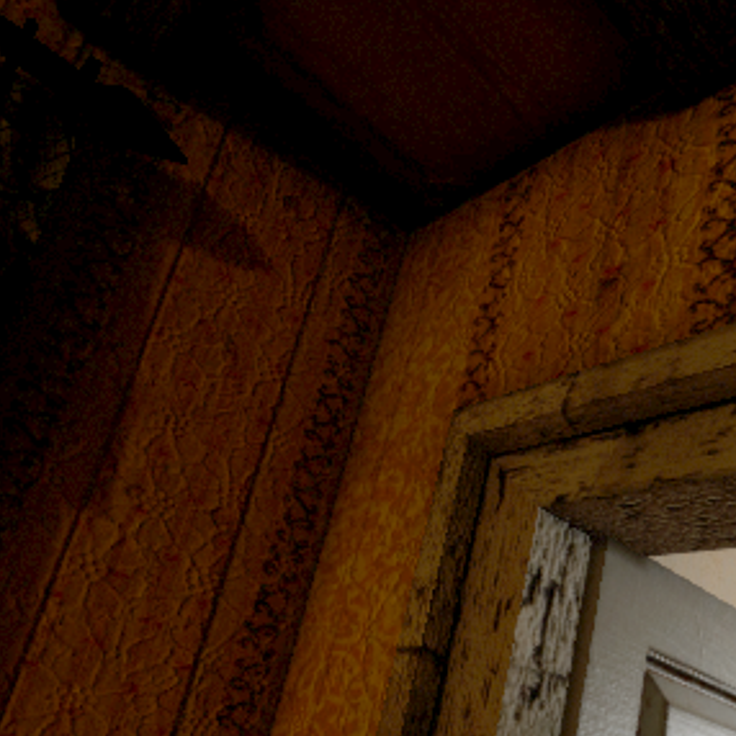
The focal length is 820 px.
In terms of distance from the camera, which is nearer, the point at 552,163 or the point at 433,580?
the point at 433,580

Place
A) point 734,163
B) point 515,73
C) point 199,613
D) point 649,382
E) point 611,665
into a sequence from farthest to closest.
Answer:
point 515,73
point 199,613
point 734,163
point 611,665
point 649,382

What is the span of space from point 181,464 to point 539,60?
0.95 meters

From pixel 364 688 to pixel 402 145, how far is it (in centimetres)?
110

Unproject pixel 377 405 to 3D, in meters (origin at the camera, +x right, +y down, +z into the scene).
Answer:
(0.03, 0.08, 1.74)

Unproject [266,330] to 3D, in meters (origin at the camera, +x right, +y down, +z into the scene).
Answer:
(-0.19, -0.06, 1.71)

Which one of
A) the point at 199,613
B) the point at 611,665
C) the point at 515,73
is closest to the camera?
the point at 611,665

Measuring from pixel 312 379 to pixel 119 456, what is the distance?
427 millimetres

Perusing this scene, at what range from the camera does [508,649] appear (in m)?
1.08

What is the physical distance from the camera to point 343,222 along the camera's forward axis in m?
1.90

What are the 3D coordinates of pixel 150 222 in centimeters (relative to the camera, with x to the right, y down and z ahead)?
(-37, -24, 163)

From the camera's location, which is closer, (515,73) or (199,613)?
(199,613)

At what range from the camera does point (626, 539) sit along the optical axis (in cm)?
120

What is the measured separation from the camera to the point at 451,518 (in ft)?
4.18

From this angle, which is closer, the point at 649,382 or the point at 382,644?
the point at 649,382

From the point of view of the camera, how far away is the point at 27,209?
53.1 inches

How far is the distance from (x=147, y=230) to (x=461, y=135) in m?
0.63

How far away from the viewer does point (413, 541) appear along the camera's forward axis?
1.41 meters

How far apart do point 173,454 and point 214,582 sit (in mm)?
240

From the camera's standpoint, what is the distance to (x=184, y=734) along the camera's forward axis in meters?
1.39

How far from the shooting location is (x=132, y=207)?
1619mm

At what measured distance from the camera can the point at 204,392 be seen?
1.60 m

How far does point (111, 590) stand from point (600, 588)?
802 millimetres
